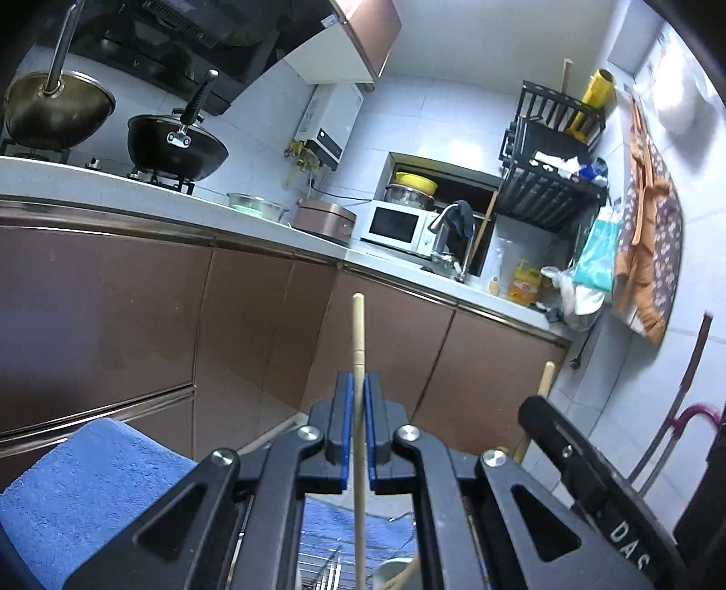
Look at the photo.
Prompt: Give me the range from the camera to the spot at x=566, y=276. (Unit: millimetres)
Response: 677 millimetres

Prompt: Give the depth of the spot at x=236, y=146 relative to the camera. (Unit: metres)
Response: 0.976 metres

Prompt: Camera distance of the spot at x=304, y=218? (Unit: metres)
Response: 1.380 metres

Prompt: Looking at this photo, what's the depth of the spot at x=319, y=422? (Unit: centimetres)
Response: 9.0 centimetres

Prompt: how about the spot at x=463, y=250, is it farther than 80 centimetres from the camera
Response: Yes

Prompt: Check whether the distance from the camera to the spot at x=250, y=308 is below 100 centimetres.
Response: Yes

